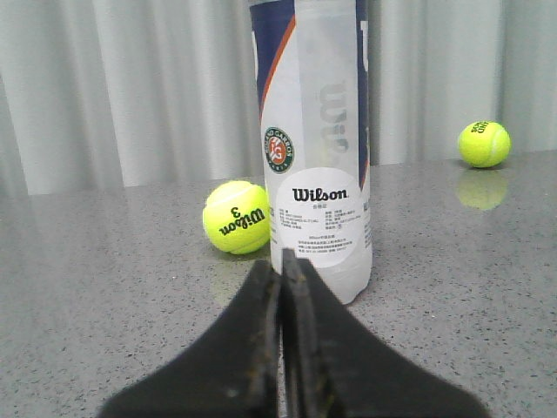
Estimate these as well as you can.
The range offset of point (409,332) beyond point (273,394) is 19.4cm.
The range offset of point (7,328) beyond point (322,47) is 6.4cm.
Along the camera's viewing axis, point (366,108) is 27.4cm out.
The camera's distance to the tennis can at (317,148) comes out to 26.3cm.
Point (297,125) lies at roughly 26.1cm from the camera.
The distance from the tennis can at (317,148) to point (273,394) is 19.9cm.
